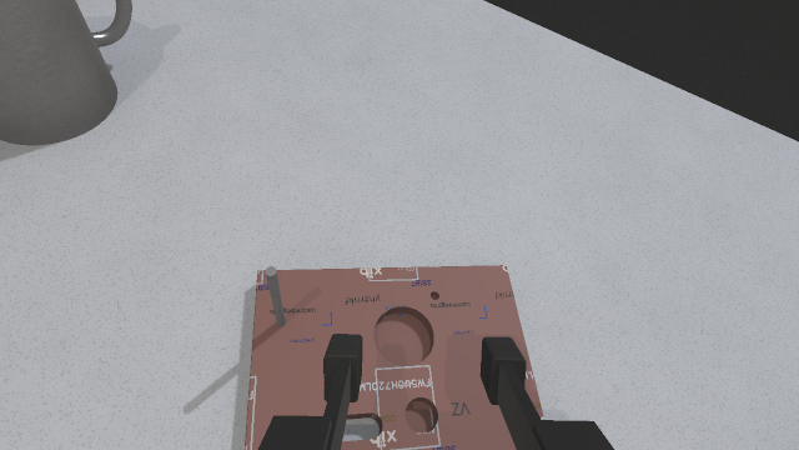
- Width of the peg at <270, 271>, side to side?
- Roughly 0.5 centimeters
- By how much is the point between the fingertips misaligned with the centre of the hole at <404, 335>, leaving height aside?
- Roughly 3.7 centimeters
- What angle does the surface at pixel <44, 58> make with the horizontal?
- Roughly 90 deg
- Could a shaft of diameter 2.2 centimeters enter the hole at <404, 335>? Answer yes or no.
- Yes
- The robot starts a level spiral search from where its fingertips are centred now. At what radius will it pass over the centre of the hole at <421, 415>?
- Roughly 1.8 centimeters
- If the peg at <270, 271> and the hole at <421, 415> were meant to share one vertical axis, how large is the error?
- Roughly 8.9 centimeters
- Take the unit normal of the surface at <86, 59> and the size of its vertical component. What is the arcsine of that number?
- Roughly 0 deg
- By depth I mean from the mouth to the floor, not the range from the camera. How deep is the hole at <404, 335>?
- Roughly 1.0 centimeters
